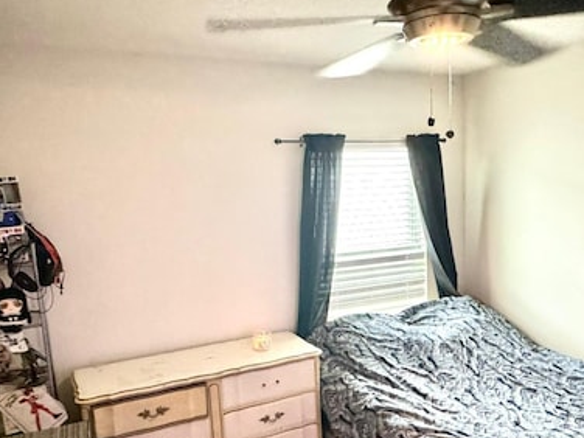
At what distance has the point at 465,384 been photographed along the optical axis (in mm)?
2629

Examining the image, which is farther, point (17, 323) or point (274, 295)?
point (274, 295)

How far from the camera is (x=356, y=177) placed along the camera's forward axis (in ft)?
11.3

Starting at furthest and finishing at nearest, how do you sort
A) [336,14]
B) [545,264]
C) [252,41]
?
[545,264]
[252,41]
[336,14]

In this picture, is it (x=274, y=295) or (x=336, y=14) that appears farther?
(x=274, y=295)

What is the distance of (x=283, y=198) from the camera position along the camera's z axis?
10.5 ft

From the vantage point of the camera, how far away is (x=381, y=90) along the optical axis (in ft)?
11.5

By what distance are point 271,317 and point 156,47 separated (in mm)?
1626

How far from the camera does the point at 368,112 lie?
11.3ft

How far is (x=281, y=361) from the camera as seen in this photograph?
270 centimetres

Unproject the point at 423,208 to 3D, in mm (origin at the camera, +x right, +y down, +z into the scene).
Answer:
(901, -63, 3530)

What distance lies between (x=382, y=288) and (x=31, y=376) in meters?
2.15

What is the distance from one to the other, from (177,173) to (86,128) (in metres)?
0.50

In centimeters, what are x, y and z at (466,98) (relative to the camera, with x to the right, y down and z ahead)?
(125, -85, 373)

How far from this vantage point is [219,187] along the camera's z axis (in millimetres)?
3045

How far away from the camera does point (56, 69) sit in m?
2.72

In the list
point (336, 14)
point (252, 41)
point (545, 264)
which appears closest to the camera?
point (336, 14)

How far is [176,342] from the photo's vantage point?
2947 mm

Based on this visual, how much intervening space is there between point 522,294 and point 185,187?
2.23m

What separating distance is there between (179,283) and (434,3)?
196cm

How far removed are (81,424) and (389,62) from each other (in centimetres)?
251

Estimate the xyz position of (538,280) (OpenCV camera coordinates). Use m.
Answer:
(1.56, 0.39, 3.19)

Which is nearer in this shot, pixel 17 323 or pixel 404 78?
pixel 17 323
